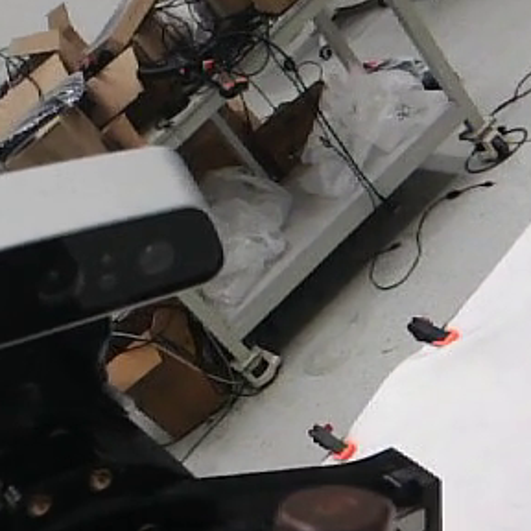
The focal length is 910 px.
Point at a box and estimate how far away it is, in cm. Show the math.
Position in the image: (165, 388)
Endpoints: (142, 343), (218, 410)
Size in the image = sqrt((218 - 142)^2 + (410 - 343)^2) = 101 px
Actual size ≈ 29.2 cm
Distance = focal length * actual size / size in the image = 910 * 29.2 / 101 = 263.1 cm
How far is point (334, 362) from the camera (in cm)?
239.2
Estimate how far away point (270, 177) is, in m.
2.801
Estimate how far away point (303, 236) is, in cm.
254.7
